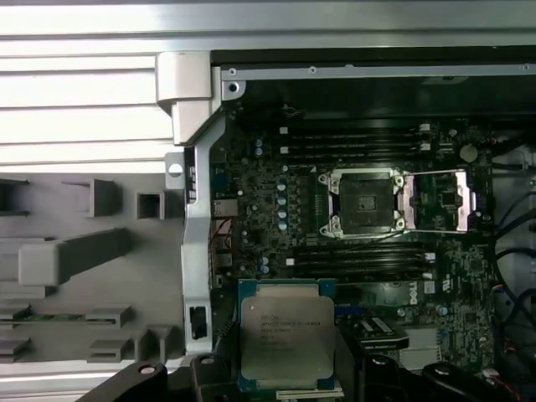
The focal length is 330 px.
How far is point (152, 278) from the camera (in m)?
0.367
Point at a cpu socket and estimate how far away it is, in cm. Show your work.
Location: (362, 194)
Endpoints: (328, 204), (398, 202)
Size in the image = sqrt((398 - 328)^2 + (204 - 202)^2) = 70 px
Real size ≈ 7.5 cm
Distance = focal length * real size / size in the image = 330 * 7.5 / 70 = 35.4 cm
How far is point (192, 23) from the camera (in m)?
0.368
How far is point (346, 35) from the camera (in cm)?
37.2
